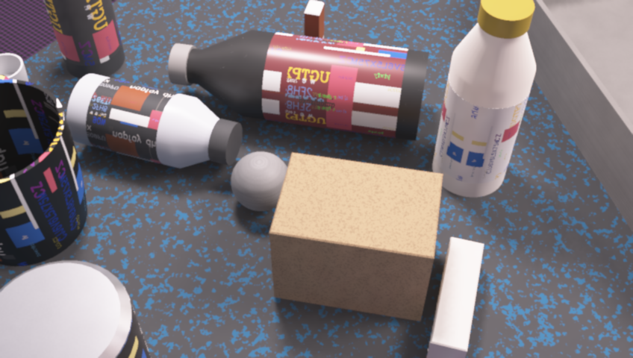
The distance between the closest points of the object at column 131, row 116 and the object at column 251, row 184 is 8 millimeters.
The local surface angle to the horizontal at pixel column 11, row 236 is 86°.
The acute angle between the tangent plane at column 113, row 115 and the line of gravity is 50°.
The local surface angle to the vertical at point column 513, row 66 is 23°.
